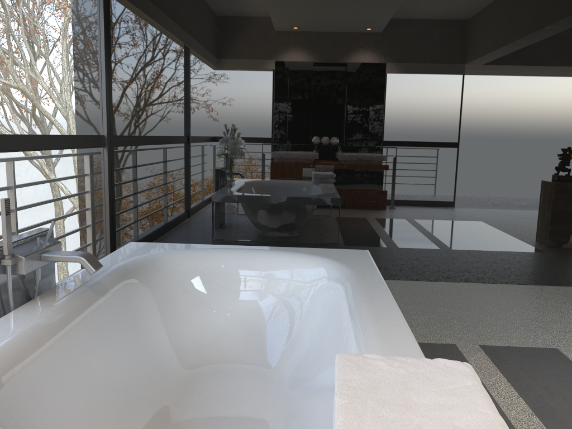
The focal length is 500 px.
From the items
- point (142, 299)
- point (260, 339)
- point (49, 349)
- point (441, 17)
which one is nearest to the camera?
point (49, 349)

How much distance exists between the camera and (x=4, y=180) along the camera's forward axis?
370 centimetres

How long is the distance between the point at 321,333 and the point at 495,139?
238 cm

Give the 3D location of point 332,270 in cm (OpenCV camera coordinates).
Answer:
(22, 29, 237)

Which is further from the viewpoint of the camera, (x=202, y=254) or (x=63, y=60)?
(x=63, y=60)

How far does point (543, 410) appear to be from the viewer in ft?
6.79

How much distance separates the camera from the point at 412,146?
3.77m

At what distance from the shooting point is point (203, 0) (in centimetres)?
369

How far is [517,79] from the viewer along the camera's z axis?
3666mm

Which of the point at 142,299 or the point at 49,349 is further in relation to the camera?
the point at 142,299

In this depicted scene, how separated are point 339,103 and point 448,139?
87 centimetres

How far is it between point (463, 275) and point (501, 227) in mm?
469

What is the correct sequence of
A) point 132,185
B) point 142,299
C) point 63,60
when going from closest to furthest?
point 142,299, point 132,185, point 63,60

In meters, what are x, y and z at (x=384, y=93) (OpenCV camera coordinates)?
(0.74, -0.87, 3.73)

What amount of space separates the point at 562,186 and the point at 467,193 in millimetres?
707

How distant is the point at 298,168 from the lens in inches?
151

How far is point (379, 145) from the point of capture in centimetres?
378

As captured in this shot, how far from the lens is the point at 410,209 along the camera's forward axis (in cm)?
384

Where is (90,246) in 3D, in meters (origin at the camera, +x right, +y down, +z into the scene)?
(-2.67, 0.50, 6.77)

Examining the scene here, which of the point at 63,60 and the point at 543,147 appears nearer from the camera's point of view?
the point at 543,147

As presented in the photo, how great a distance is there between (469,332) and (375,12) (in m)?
2.33

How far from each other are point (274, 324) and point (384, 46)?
7.54 ft

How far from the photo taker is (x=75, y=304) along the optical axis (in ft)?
5.86
